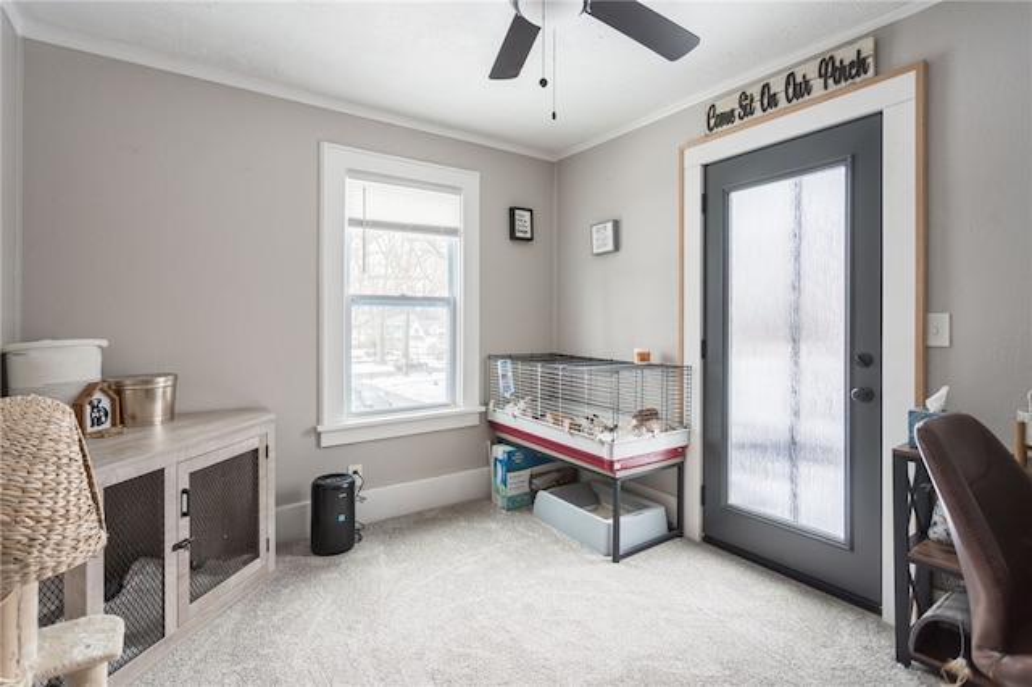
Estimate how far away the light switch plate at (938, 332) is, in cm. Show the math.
Edge pixels: (938, 312), (938, 348)
Physical size ≈ 14.1 cm
Size in the image = 348 - 312 = 36 px
Focal length ≈ 510 px
Depth = focal length · physical size / size in the image = 510 · 14.1 / 36 = 199.8 cm
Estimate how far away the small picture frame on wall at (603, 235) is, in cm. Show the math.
Edge pixels: (604, 220), (604, 254)
Physical size ≈ 23.4 cm
Size in the image = 254 - 220 = 34 px
Depth = focal length · physical size / size in the image = 510 · 23.4 / 34 = 351.0 cm
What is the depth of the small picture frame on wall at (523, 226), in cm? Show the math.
Edge pixels: (521, 207), (521, 241)
Physical size ≈ 24.9 cm
Size in the image = 241 - 207 = 34 px
Depth = focal length · physical size / size in the image = 510 · 24.9 / 34 = 373.5 cm
